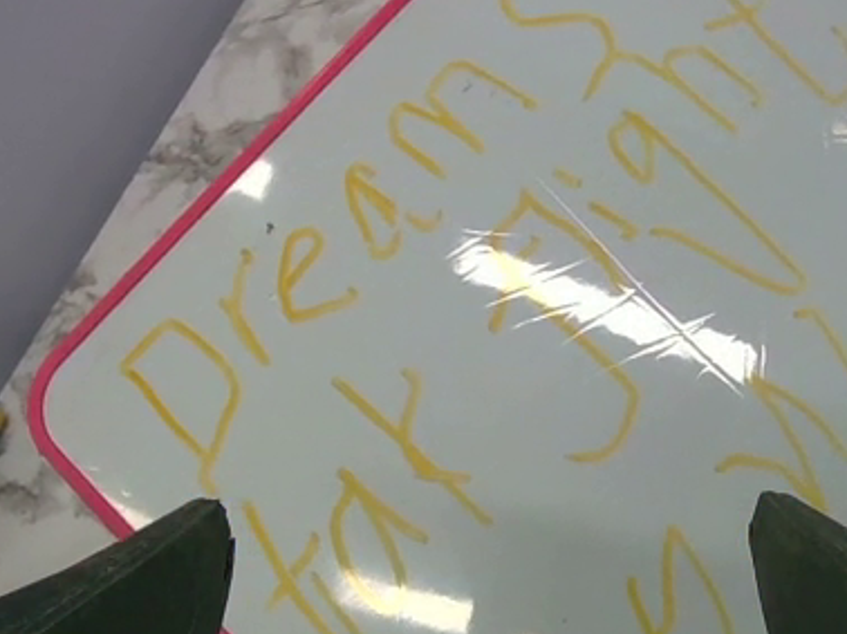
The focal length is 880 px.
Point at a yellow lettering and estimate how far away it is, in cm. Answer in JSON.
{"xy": [209, 453], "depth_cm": 29.9}
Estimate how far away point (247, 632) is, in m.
0.286
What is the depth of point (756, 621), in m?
0.270
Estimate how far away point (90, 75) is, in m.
0.737
